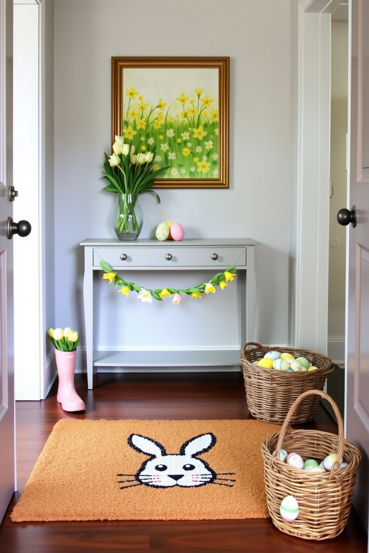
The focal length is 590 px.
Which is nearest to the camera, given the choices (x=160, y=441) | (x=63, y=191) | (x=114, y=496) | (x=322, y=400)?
(x=114, y=496)

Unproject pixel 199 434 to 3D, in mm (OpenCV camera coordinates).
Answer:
(69, 707, 2658)

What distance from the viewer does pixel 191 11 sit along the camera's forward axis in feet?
11.9

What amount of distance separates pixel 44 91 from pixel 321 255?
1776 millimetres

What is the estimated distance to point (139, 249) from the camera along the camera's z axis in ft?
11.0

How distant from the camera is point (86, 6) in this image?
11.9ft

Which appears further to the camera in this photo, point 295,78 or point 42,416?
point 295,78

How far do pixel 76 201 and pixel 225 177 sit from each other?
3.11 ft

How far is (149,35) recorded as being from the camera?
363 centimetres

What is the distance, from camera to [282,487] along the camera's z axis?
6.07ft

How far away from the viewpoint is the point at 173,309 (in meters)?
3.78

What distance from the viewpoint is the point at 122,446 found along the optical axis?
8.28 feet

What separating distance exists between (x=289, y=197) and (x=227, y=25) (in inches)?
44.3

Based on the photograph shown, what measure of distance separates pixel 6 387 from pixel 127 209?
170 centimetres

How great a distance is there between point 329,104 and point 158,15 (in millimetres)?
1199

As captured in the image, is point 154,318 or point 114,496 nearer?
point 114,496

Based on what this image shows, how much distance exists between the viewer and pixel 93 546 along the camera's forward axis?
179cm

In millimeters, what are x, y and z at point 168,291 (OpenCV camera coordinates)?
(-88, 84, 3311)

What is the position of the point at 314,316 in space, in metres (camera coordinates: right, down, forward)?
(0.75, 0.23, 3.43)

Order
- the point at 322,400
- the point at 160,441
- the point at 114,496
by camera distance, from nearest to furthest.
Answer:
the point at 114,496
the point at 160,441
the point at 322,400

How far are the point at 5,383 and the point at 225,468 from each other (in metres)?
0.92

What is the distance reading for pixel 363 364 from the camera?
189cm
